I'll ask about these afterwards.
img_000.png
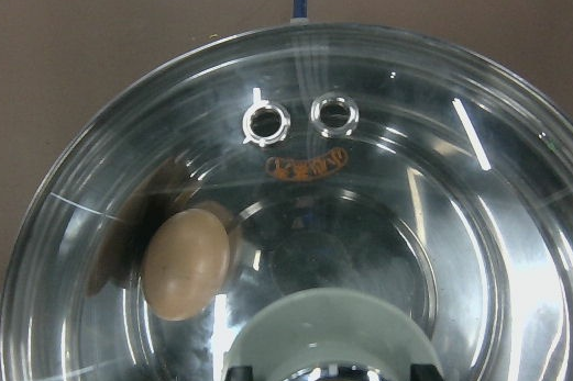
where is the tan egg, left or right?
left
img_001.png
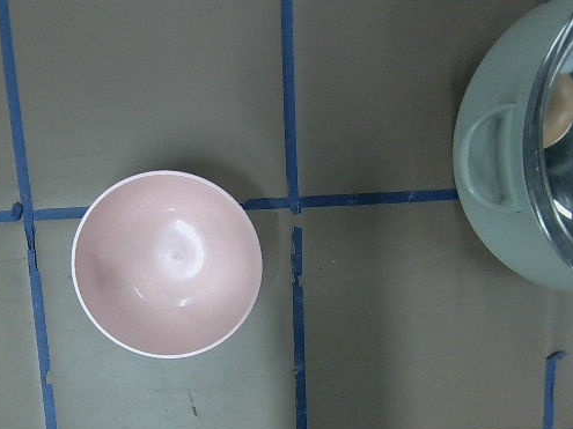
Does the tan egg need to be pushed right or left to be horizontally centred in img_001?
left
